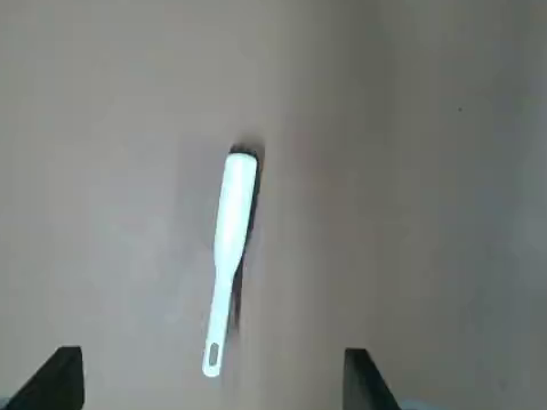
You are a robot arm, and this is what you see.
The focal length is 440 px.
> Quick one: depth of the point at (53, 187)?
580 mm
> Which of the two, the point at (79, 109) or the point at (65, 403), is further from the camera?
the point at (79, 109)
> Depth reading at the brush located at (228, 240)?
554 mm
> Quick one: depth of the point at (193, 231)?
598 mm
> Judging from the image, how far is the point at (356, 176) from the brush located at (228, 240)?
191 mm
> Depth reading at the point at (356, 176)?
601 mm
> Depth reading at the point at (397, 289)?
623 mm
